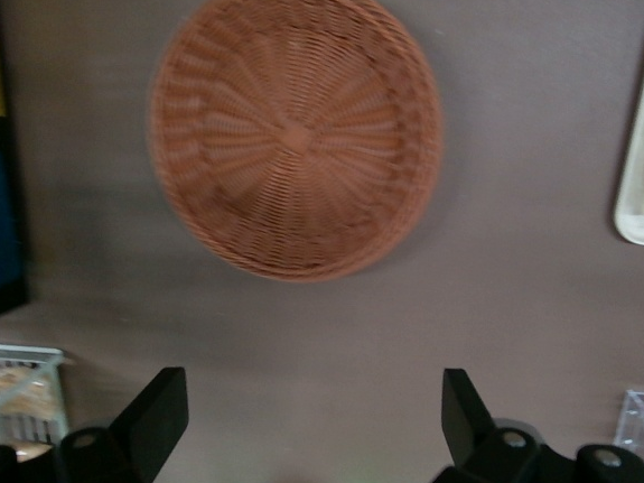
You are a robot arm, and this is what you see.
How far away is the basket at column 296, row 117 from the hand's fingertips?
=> Approximately 346 mm.
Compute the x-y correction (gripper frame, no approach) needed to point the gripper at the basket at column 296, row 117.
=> Left 43 mm and up 126 mm.
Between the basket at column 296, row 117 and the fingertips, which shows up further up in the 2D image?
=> The basket at column 296, row 117.
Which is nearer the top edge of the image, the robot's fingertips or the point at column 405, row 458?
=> The robot's fingertips.
